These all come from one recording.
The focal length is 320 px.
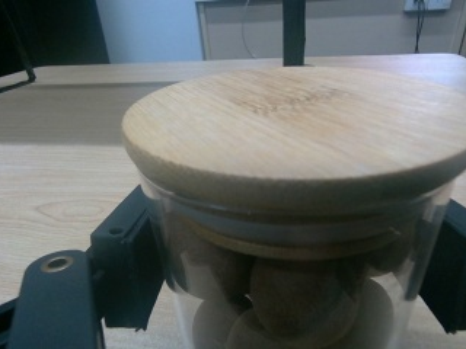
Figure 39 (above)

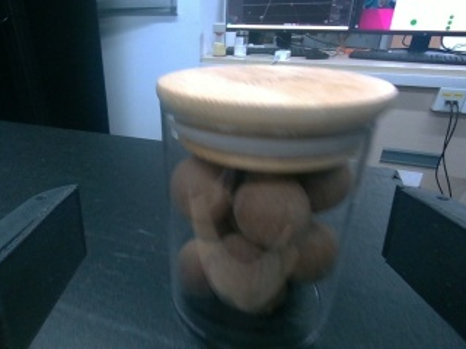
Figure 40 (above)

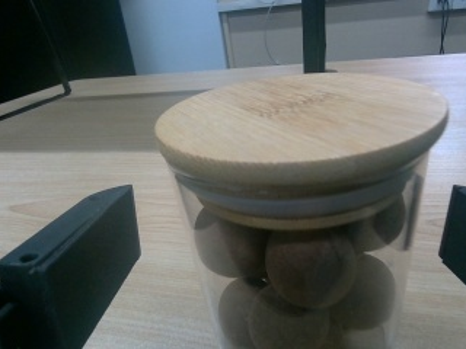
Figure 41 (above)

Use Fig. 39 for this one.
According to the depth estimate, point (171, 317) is 13.1cm from the camera.
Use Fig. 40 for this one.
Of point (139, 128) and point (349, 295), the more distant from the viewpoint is point (139, 128).
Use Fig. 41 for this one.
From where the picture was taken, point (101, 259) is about 7.6cm away.
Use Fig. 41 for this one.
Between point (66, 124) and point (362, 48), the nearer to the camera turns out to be point (66, 124).
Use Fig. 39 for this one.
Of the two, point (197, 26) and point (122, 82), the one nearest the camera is point (122, 82).
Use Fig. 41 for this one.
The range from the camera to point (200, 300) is 14.5cm.
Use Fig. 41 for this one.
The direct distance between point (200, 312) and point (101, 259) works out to 7.7cm.
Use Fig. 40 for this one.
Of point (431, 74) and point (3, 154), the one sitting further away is point (431, 74).
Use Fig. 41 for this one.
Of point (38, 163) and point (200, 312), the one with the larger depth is point (38, 163).
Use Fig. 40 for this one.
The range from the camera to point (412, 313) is 15.0cm.
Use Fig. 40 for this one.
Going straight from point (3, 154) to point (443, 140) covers 148.5cm.
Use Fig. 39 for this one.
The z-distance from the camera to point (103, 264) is 7.0cm.
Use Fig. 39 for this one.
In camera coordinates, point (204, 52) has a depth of 165.3cm.
